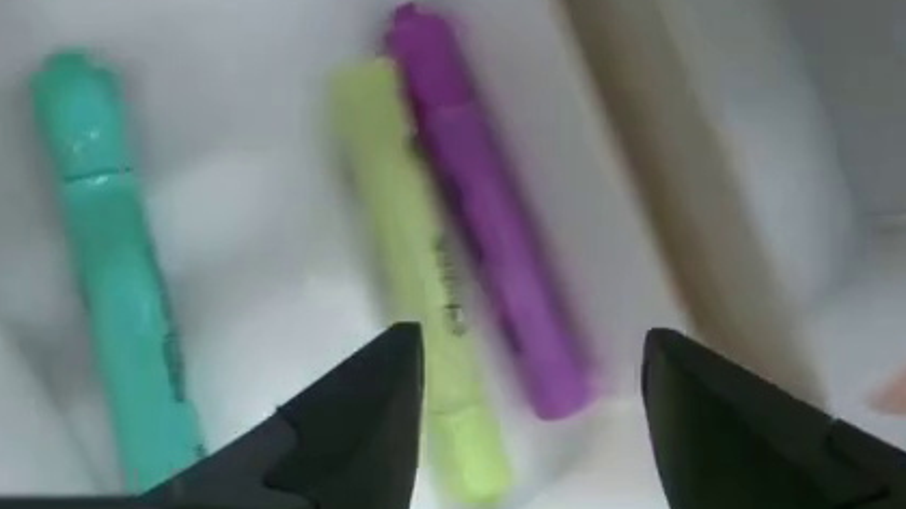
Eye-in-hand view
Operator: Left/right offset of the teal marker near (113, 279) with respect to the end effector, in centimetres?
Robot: That's 9.1 centimetres left.
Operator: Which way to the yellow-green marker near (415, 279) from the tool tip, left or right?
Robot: Looks like left.
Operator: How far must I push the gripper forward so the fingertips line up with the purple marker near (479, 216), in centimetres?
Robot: About 8.4 centimetres, forward only.
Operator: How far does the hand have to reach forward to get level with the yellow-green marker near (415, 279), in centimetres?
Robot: About 6.8 centimetres.
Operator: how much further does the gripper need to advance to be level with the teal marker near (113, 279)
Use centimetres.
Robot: About 4.2 centimetres.
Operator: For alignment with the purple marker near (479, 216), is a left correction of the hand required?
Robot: yes
